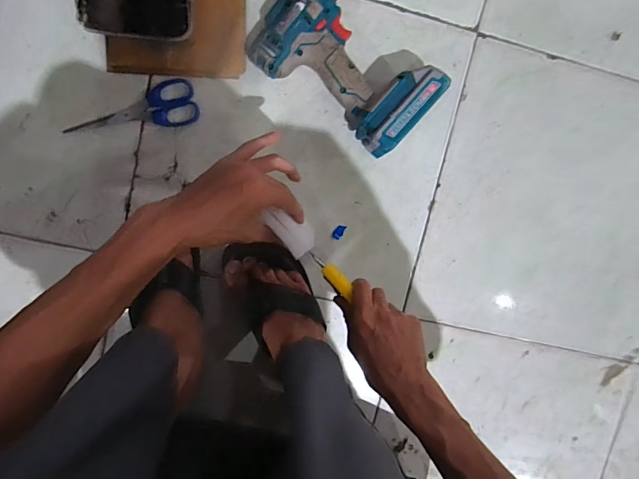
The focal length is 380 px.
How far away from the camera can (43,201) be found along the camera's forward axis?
490 millimetres

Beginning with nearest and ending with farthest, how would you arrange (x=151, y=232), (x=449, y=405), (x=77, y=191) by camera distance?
(x=151, y=232)
(x=449, y=405)
(x=77, y=191)

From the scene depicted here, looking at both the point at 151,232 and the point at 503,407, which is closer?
the point at 151,232

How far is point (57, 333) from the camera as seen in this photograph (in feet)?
0.94

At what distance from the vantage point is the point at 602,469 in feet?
2.03

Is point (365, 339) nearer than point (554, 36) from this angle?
Yes

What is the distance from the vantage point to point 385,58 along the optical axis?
19.56 inches

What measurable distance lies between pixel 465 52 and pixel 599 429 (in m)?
0.62

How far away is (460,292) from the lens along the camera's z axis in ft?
1.83

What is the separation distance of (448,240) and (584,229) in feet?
0.68

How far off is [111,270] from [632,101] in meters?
0.67

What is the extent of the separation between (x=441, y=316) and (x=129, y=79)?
20.87 inches

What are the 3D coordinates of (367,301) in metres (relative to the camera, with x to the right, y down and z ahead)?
(0.052, 0.067, 0.408)

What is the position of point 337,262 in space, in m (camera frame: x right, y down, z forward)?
(0.025, 0.032, 0.528)

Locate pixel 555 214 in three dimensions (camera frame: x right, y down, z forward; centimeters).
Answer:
(34.5, -3.7, 55.1)

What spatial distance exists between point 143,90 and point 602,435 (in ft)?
2.81

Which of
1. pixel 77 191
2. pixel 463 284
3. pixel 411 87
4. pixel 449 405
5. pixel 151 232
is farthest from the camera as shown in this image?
pixel 463 284

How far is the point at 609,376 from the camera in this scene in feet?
1.95

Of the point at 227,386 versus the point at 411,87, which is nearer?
the point at 411,87

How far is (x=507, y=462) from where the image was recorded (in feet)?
1.92

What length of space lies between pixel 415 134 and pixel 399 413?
0.34m

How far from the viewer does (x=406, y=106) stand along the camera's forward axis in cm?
44.0

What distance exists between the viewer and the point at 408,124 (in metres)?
0.45
